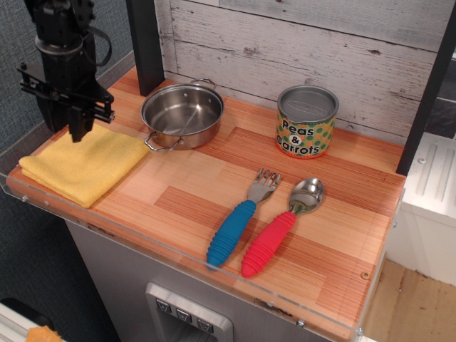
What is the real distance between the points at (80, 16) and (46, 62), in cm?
5.8
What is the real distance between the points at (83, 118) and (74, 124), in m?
0.01
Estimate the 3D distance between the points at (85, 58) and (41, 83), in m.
0.06
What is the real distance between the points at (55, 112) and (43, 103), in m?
0.02
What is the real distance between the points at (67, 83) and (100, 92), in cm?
3.1
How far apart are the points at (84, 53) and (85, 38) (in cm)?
1.5
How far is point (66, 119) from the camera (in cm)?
47.6
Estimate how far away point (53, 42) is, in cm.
37.9
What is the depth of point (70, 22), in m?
0.37
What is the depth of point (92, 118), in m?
0.46
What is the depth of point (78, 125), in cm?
43.6
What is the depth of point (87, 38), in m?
0.41
